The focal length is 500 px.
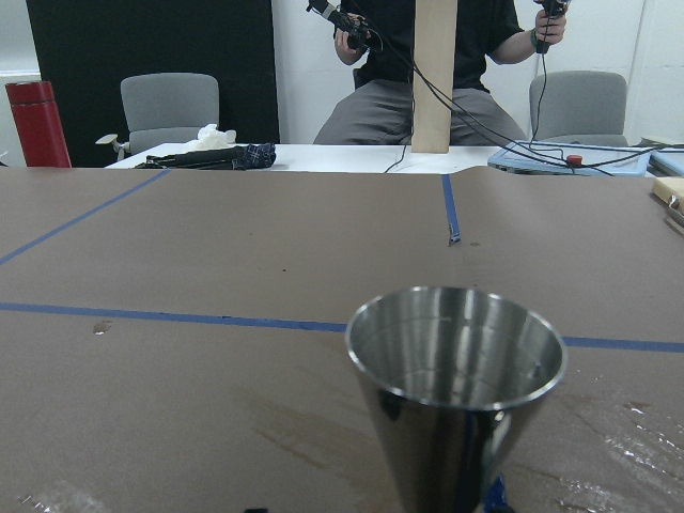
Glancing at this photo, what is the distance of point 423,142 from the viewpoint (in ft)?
4.099

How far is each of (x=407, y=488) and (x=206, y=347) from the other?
21.4cm

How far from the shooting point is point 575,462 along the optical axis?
0.739ft

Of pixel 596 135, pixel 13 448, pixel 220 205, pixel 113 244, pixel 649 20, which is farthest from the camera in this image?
pixel 649 20

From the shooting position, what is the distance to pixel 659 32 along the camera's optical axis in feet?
7.167

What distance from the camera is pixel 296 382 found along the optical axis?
0.282m

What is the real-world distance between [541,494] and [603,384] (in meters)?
0.093

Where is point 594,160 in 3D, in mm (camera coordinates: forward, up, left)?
(1025, 203, -521)

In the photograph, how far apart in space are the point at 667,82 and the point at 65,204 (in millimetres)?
2577

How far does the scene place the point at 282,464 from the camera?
0.228 meters

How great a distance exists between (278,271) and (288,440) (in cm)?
19.2

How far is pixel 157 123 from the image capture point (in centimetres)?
231.4

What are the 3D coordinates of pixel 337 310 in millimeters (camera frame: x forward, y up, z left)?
(355, -37, 4)

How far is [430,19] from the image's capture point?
1.144 meters

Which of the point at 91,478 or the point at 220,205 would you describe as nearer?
the point at 91,478

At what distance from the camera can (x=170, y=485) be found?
21.9cm

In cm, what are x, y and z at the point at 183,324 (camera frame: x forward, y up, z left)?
(34.2, -4.5, 11.0)

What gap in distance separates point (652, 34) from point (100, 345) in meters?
2.638

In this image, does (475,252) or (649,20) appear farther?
(649,20)

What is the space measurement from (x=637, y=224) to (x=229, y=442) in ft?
1.469

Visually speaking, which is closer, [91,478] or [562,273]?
[91,478]

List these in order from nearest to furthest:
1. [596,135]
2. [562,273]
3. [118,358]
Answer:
[118,358] < [562,273] < [596,135]

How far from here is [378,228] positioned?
1.648ft
